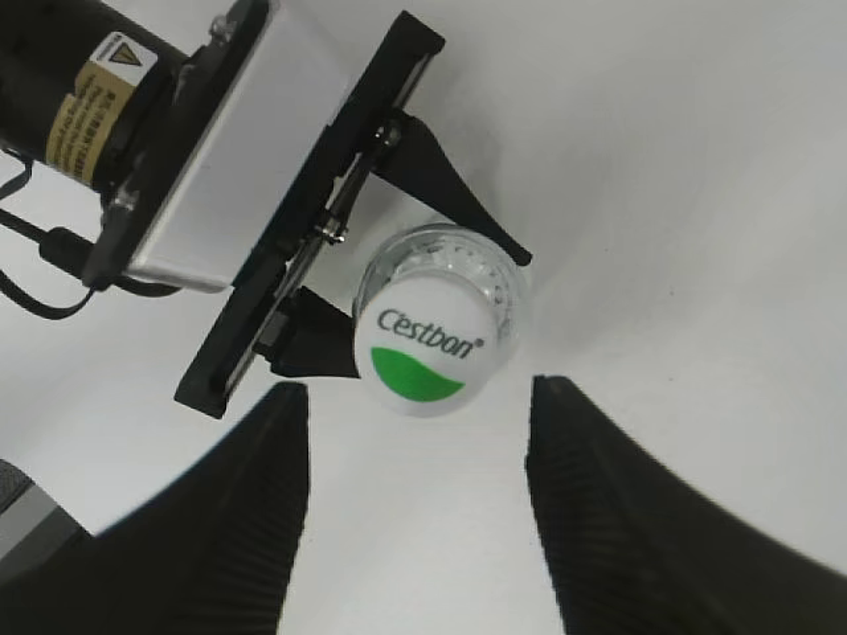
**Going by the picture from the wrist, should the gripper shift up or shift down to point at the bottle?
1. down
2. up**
2

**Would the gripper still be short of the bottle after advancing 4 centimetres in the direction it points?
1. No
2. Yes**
1

